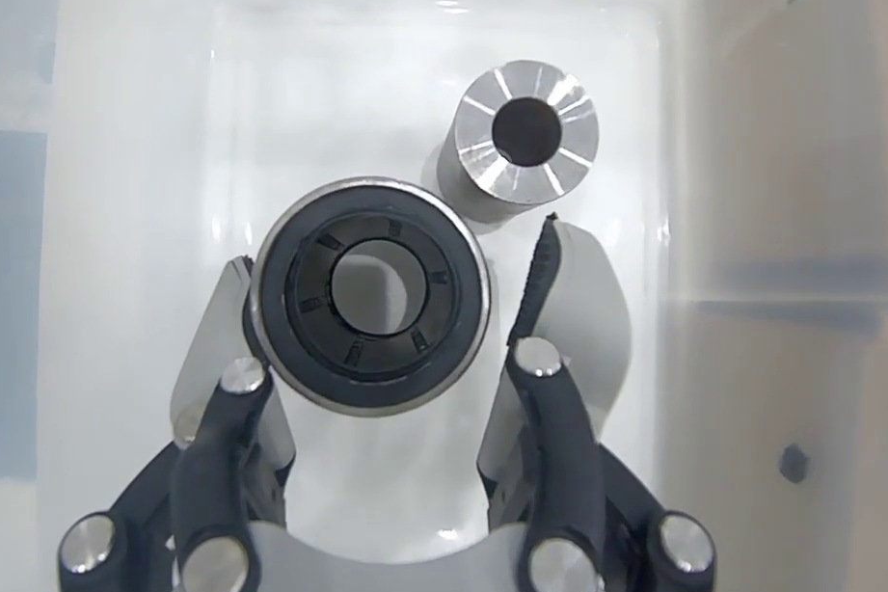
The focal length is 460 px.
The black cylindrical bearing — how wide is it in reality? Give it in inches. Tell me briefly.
Close to 2.0 inches.

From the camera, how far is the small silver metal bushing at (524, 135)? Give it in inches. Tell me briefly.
Around 4.7 inches.

